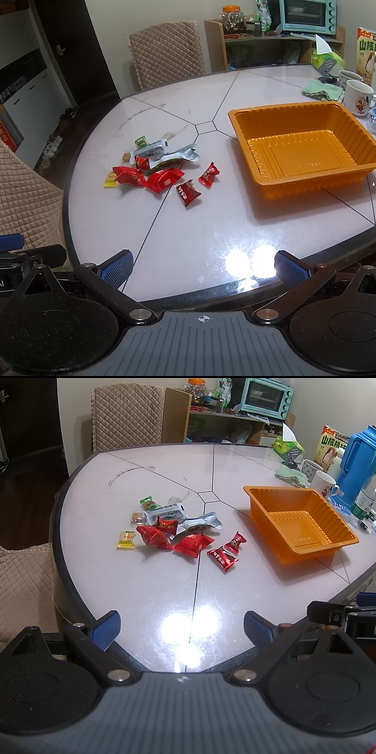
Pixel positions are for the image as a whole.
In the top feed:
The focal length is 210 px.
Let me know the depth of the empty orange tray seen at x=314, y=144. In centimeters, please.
The empty orange tray seen at x=314, y=144 sits about 40.3 cm away.
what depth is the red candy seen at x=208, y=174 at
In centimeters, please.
Approximately 38.6 cm.
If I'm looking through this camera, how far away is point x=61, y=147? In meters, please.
Approximately 2.235 m.
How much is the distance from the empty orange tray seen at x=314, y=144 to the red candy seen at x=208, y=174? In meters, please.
Around 0.245 m, point to point.
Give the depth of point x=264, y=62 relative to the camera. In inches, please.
54.2 in from the camera.
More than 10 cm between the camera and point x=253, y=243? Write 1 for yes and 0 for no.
1
